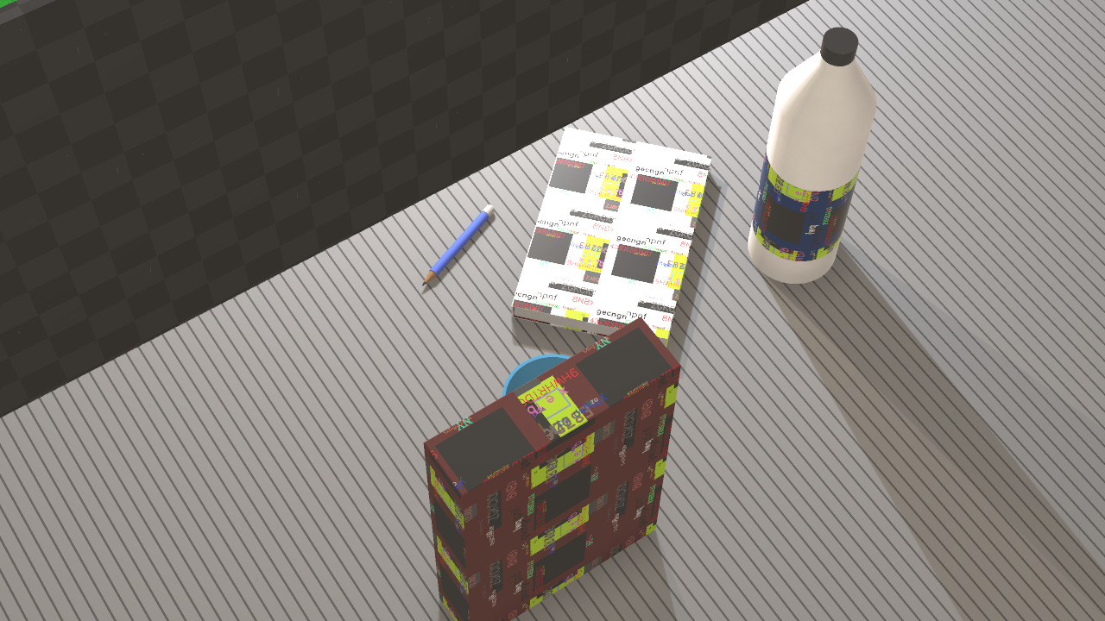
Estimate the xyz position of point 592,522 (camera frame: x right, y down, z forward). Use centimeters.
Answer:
(3.4, 17.7, 145.4)

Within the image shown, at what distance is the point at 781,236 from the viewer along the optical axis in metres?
1.648

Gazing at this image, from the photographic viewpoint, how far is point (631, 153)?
1.764 meters

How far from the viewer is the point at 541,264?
1690mm

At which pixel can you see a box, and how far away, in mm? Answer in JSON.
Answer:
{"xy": [552, 476], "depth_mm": 1327}

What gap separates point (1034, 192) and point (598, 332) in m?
0.479

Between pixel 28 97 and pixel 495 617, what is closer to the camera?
pixel 495 617

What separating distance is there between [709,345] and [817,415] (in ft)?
0.407

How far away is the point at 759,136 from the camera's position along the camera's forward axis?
71.00 inches

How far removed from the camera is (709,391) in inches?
64.65

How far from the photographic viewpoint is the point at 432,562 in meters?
1.545

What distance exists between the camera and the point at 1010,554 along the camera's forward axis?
155.8 cm

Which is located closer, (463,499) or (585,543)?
(463,499)

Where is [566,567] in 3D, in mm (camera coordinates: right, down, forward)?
(12, 222, 1501)

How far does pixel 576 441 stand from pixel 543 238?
0.437 m

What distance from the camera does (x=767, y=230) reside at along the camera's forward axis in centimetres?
165.8

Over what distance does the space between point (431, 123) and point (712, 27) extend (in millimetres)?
465

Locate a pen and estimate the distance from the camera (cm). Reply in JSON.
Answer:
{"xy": [459, 243], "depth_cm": 171.6}

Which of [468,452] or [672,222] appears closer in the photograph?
[468,452]
